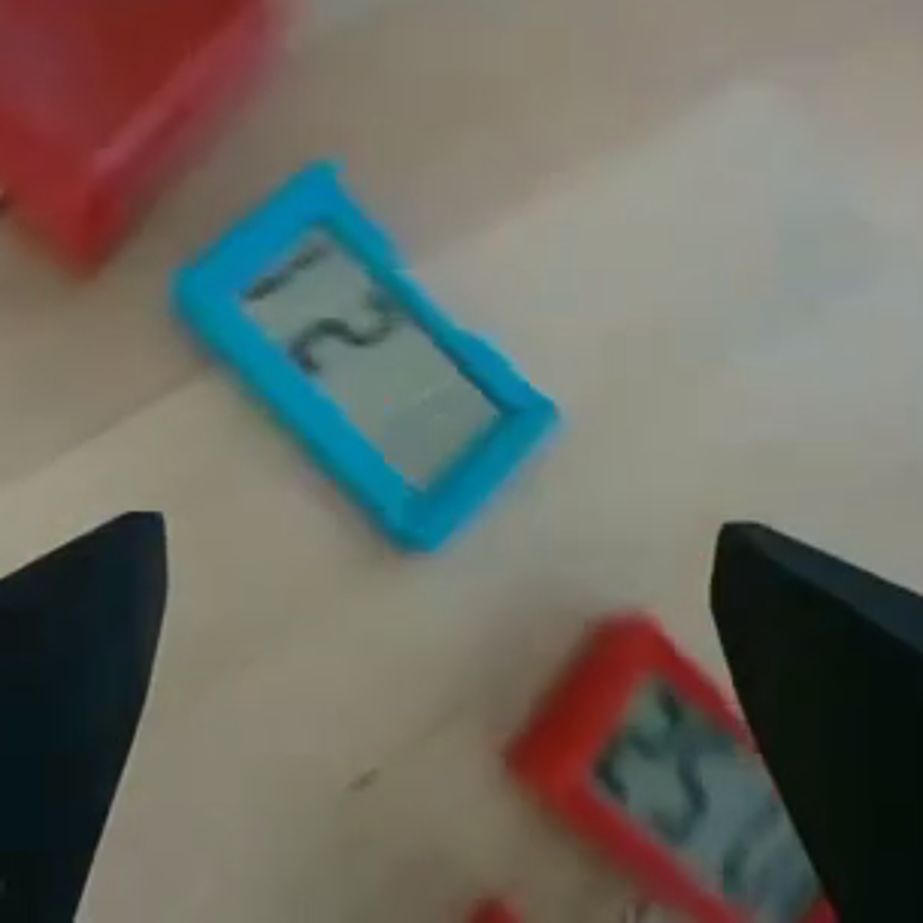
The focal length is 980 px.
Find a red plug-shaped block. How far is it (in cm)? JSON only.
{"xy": [65, 62], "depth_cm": 15.3}
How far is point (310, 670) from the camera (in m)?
0.169
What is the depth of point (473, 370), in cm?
17.1
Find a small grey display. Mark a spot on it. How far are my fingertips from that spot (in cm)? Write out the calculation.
Where the fingertips would meet: pixel (435, 559), depth ≈ 11.0 cm
Small grey display: pixel (319, 304), depth ≈ 16.9 cm
Ahead = object depth - fingertip depth = 16.9 - 11.0 = 5.9 cm
Right of the fingertips ≈ -1.5 cm
Down from the fingertips ≈ -3.3 cm
Distance = √(ahead² + right² + down²) = √(5.9² + (-1.5)² + (-3.3)²) = 6.9 cm
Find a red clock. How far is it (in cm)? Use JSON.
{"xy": [633, 755], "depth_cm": 16.4}
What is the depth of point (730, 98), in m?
0.206
